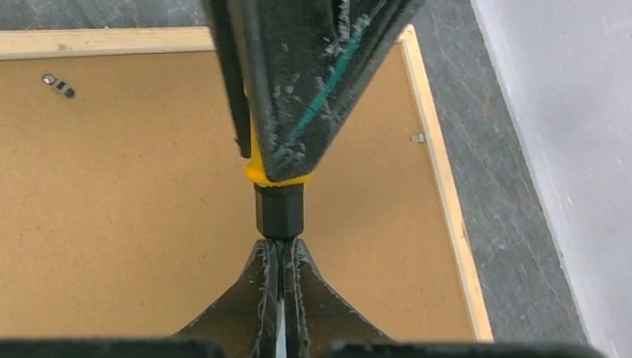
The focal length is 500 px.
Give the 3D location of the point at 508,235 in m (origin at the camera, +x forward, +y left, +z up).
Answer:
(0.546, -0.207, -0.062)

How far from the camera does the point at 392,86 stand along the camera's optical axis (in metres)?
0.489

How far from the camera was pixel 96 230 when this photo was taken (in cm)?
32.6

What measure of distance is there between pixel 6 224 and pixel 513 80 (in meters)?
0.533

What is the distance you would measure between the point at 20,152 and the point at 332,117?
10.87 inches

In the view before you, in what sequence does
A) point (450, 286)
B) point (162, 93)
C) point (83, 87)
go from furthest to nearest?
point (450, 286), point (162, 93), point (83, 87)

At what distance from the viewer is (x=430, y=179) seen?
1.615 ft

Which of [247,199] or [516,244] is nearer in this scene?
[247,199]

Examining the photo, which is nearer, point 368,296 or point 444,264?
point 368,296

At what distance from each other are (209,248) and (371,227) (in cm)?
15.2

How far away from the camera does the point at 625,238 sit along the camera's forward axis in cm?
54.5

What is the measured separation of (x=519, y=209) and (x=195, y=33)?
1.291ft

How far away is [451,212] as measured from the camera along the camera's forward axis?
49.2 centimetres

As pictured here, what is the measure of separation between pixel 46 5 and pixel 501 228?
0.473 metres

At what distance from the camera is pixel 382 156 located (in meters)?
0.465

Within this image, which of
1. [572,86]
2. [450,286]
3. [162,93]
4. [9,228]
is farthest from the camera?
[572,86]

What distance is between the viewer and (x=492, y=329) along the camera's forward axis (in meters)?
0.499

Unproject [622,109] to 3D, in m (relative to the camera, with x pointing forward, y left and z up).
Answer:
(0.515, -0.307, 0.069)

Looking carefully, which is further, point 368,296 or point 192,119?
point 368,296

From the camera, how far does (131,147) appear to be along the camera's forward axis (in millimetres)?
347

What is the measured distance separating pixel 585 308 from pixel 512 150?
8.03 inches

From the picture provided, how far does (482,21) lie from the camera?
23.21 inches

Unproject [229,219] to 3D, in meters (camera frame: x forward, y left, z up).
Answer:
(0.374, 0.066, -0.031)
